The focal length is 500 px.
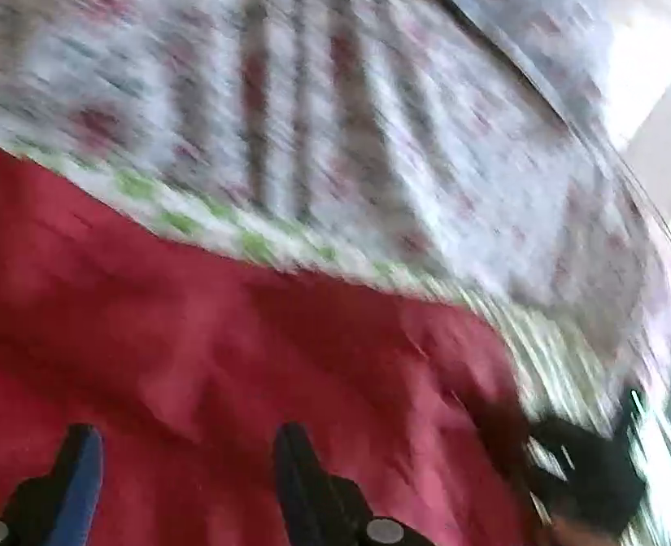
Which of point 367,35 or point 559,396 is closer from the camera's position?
point 367,35

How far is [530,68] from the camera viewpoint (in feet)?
1.736

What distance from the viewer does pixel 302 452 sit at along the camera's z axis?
103 millimetres

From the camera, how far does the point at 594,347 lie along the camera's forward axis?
83.1 centimetres

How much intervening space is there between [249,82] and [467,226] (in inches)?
13.94

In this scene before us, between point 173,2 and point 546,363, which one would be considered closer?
point 173,2

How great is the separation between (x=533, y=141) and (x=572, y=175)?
14.1 cm

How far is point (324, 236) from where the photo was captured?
501 mm

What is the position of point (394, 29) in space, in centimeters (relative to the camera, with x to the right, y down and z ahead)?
(6.6, -21.7, 41.8)

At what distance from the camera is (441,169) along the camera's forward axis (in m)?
0.545

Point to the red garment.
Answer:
(179,360)

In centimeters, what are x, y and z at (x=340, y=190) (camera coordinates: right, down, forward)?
(0.7, -8.0, 49.3)

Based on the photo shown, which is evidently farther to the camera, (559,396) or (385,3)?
(559,396)

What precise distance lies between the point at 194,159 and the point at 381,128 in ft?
0.574

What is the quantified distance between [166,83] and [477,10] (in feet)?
1.073

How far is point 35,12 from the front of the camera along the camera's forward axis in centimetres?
24.8

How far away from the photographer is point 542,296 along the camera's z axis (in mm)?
788

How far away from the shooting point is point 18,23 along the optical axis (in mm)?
247
